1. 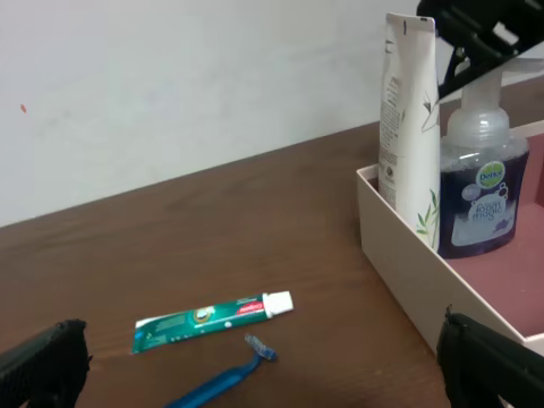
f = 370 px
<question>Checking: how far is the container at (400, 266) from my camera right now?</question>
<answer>28 cm, roughly.</answer>
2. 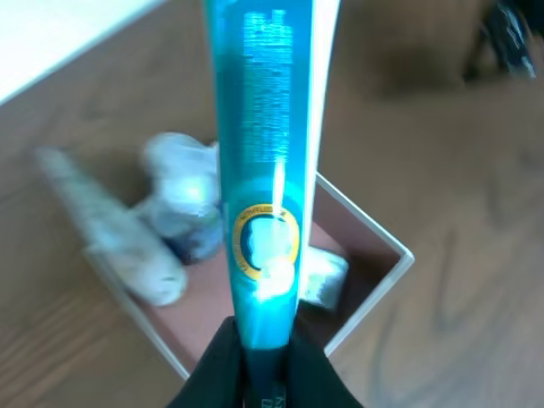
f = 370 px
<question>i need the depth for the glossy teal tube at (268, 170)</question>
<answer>Roughly 6 cm.</answer>
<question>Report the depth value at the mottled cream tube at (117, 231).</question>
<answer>Looks like 20 cm.</answer>
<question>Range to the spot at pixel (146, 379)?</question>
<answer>Approximately 34 cm.</answer>
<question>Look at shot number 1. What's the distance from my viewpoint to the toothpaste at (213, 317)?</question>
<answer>About 31 cm.</answer>
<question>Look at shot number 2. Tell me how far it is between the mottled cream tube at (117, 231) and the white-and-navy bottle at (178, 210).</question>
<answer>They're about 9 cm apart.</answer>
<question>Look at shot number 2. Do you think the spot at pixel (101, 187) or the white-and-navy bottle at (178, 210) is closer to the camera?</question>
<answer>The nearer one is the white-and-navy bottle at (178, 210).</answer>
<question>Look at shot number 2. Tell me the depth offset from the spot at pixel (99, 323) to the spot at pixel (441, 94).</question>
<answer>13 cm farther.</answer>
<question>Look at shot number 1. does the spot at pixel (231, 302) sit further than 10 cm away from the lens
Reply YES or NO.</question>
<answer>YES</answer>
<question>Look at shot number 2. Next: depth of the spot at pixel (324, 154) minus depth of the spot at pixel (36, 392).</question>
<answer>11 cm more distance.</answer>
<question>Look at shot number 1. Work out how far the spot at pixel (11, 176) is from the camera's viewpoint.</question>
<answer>Maybe 54 cm.</answer>
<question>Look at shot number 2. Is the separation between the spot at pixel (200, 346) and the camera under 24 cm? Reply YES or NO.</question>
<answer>NO</answer>
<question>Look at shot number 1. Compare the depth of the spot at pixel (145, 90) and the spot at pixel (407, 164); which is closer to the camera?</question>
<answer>The closer one is the spot at pixel (407, 164).</answer>
